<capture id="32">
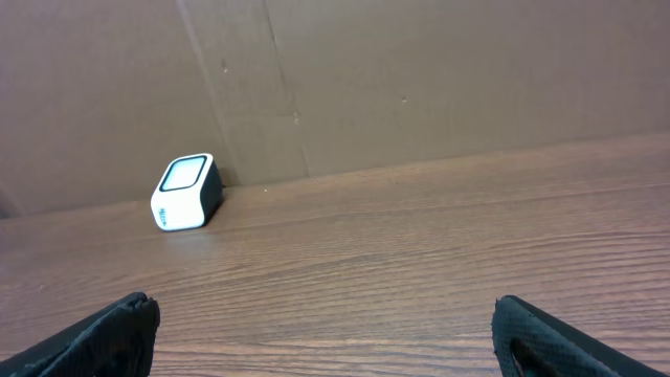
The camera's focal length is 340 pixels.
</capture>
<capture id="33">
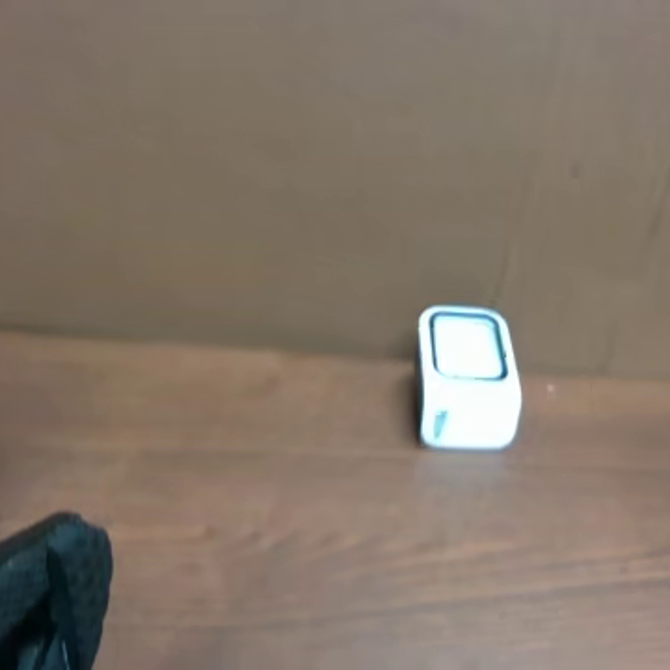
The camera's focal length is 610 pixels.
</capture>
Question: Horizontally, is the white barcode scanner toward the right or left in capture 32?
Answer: left

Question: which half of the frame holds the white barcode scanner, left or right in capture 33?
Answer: right

